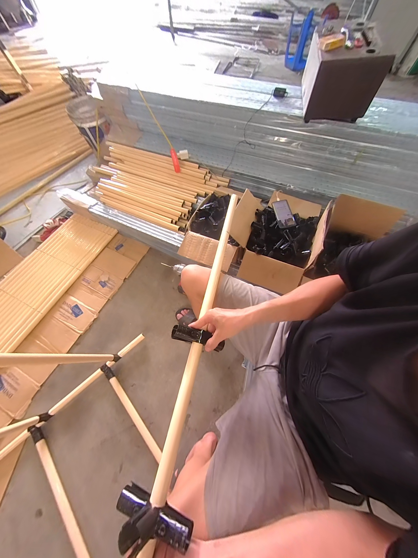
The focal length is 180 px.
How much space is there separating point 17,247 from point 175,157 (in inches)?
46.73

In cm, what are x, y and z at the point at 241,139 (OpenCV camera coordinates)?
(20.2, -86.0, 111.9)

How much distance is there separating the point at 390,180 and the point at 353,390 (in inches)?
52.21

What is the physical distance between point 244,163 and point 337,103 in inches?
19.41

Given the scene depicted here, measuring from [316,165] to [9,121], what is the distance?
256.8cm

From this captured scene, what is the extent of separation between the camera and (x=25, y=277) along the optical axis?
1.08 m

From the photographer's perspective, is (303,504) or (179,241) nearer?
(303,504)

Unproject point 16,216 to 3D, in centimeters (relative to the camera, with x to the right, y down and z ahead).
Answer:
(-137.4, -44.5, 129.3)

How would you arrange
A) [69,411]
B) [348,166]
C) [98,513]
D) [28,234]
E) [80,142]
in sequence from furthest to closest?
1. [80,142]
2. [28,234]
3. [348,166]
4. [69,411]
5. [98,513]

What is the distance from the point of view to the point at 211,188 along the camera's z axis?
3.930 ft

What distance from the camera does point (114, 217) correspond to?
43.50 inches

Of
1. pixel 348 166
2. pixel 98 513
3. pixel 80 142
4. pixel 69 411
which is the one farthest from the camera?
pixel 80 142

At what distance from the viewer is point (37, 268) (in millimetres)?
1111

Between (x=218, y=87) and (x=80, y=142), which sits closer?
(x=218, y=87)

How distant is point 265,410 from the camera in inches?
16.34

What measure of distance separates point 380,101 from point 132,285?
170.3 cm

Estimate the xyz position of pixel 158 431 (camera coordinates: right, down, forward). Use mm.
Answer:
(-214, 641, 766)

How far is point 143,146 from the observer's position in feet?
4.17

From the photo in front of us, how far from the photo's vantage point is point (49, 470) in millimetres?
708

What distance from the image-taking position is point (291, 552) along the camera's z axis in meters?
0.26

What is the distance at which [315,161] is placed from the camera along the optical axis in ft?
3.55

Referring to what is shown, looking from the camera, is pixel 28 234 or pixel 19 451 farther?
pixel 28 234

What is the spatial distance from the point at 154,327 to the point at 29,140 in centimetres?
207.4
